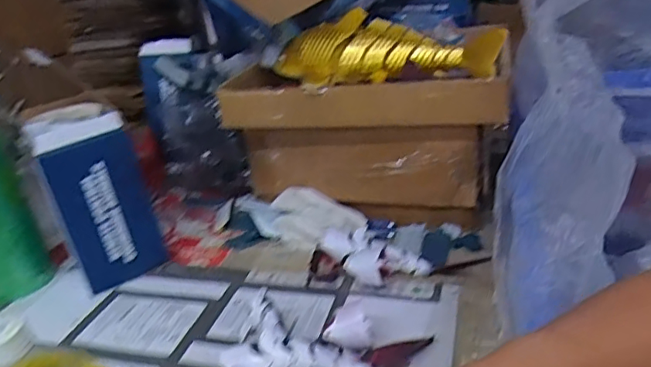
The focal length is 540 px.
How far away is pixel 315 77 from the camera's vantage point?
70.1 cm

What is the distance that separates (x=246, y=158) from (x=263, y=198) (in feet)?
0.230

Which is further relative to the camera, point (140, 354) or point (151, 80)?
point (151, 80)

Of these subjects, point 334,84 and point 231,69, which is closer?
point 334,84

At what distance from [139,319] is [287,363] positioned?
0.767ft

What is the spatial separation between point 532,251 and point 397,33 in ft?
0.990

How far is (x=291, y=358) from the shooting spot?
514 mm

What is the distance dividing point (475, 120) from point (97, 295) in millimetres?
532

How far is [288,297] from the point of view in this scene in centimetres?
65.1

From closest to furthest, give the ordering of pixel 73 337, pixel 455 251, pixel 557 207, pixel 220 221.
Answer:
pixel 557 207 < pixel 73 337 < pixel 455 251 < pixel 220 221

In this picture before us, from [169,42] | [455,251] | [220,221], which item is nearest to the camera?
[455,251]

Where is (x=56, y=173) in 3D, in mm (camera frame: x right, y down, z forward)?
(-317, -11, 638)

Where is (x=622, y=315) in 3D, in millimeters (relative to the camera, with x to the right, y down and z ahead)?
(162, 72, 294)

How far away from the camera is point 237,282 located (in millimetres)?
702

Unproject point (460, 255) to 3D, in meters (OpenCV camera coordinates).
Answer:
(0.181, 0.097, 0.723)

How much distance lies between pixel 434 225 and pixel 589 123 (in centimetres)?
25.2

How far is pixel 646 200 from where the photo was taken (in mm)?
1080

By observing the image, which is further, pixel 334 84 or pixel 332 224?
pixel 332 224

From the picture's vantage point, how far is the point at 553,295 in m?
0.435

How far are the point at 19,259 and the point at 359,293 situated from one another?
45.7cm

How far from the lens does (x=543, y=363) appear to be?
25.4cm

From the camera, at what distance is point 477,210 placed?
750 mm

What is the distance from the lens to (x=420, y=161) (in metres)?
0.720
